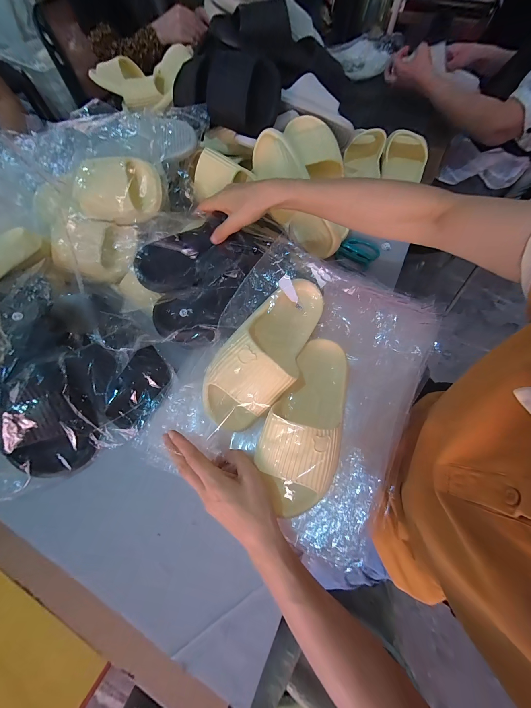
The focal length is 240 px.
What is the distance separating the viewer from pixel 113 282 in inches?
18.48

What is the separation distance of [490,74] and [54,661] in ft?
5.756

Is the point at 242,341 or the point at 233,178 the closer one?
the point at 242,341

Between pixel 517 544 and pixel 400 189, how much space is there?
14.70 inches

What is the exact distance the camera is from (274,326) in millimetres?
350

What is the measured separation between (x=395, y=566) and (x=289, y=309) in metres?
0.441

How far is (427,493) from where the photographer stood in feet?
0.904

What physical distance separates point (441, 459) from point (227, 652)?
32.0 cm

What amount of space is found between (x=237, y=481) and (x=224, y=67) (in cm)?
68.2

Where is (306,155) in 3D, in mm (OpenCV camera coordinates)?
(79, -386, 471)

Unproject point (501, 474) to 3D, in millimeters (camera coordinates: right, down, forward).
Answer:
(201, 103, 208)

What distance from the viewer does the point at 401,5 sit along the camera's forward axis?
3.328 ft

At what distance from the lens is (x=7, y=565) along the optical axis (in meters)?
0.308

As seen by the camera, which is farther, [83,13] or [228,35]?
[83,13]

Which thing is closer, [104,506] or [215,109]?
[104,506]

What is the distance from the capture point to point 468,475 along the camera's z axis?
234mm

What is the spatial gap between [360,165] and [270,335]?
1.963ft

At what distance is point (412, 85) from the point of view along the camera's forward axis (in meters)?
0.746

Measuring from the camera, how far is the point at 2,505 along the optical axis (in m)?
0.312

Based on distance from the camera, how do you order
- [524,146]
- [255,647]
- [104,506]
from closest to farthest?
[255,647]
[104,506]
[524,146]

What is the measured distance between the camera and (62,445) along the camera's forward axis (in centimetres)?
33.3

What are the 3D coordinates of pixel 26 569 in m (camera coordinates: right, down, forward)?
(-0.307, 0.276, 0.313)

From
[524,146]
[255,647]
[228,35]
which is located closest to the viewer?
[255,647]
